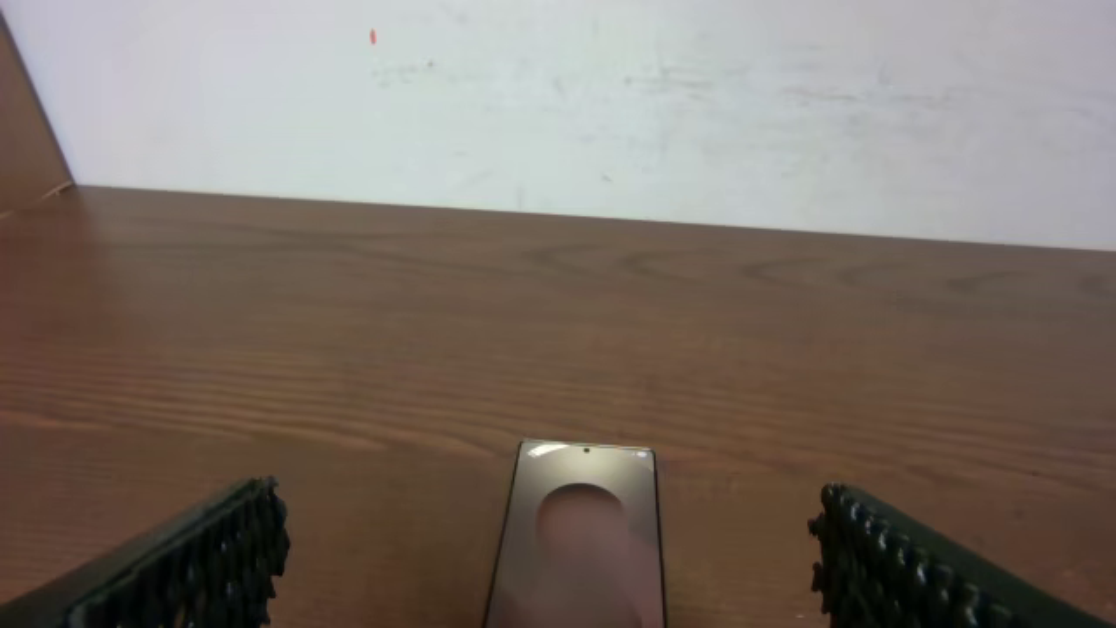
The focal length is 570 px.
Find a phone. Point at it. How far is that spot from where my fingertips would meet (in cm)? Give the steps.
Where the fingertips would meet: at (556, 516), depth ≈ 9.5 cm
Phone: at (579, 559), depth ≈ 26.3 cm
Forward = object depth - fingertip depth = 26.3 - 9.5 = 16.8 cm
Right of the fingertips ≈ 0.9 cm
Down from the fingertips ≈ 8.0 cm
Distance = √(forward² + right² + down²) = √(16.8² + 0.9² + 8.0²) = 18.6 cm
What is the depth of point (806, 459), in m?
0.329
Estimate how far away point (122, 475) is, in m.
0.290
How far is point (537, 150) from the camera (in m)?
0.565
